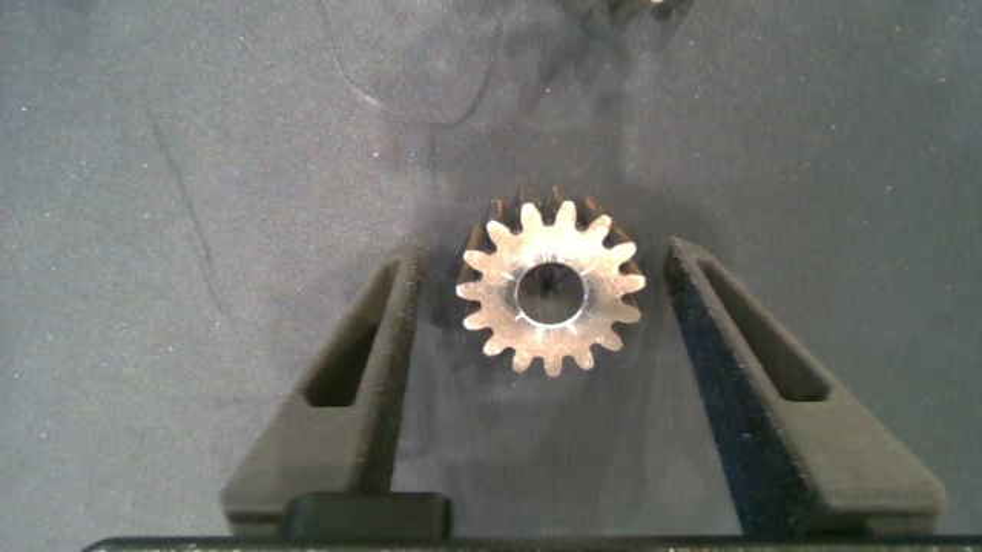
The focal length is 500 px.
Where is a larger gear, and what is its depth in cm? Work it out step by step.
Location: (557, 246)
Edge pixels: (531, 203), (566, 354)
Size in pixels = sqrt((566 - 531)**2 + (354 - 203)**2) = 155 px
True size ~ 3.5 cm
Depth = focal length * true size / size in pixels = 500 * 3.5 / 155 = 11.3 cm
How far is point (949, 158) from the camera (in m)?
0.121
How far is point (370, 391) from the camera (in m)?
0.079
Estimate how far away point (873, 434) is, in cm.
7.1
